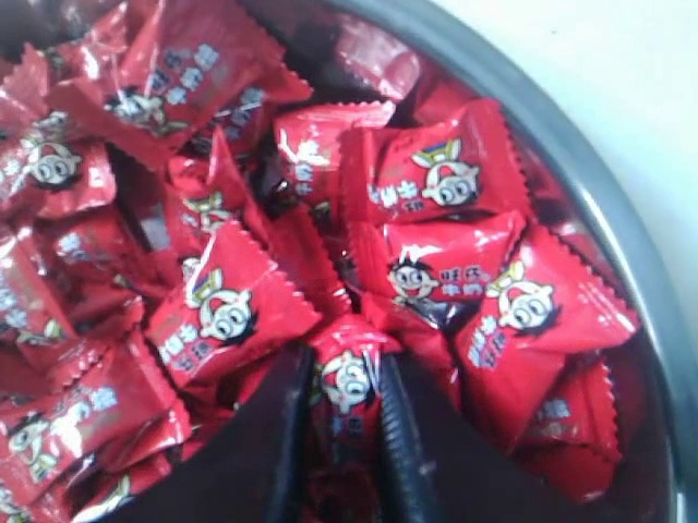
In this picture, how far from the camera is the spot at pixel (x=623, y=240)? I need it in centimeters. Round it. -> ~10 cm
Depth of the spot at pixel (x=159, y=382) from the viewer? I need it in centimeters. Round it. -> ~12 cm
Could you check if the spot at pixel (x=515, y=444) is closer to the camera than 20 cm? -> yes
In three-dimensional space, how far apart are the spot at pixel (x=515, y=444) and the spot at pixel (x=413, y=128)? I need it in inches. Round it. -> ~3 in
